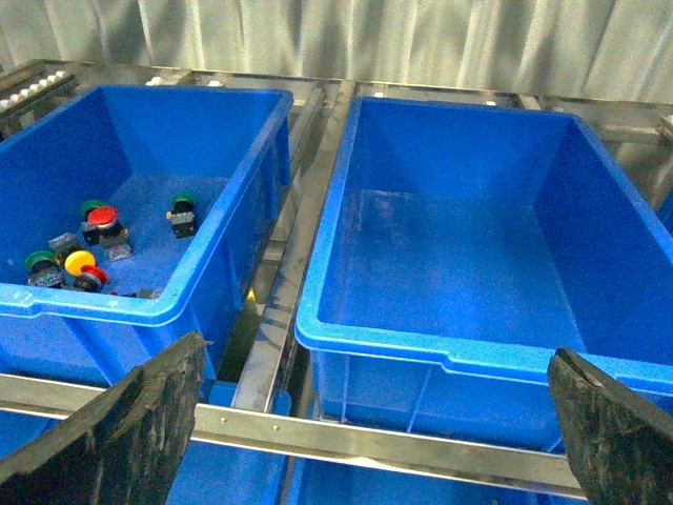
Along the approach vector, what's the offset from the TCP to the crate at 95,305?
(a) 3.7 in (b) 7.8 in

(b) 7.8 in

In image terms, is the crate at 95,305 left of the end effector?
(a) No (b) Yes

(b) Yes

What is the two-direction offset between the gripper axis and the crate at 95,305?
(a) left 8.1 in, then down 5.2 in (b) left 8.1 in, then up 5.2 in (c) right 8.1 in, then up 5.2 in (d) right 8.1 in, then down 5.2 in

(a) left 8.1 in, then down 5.2 in

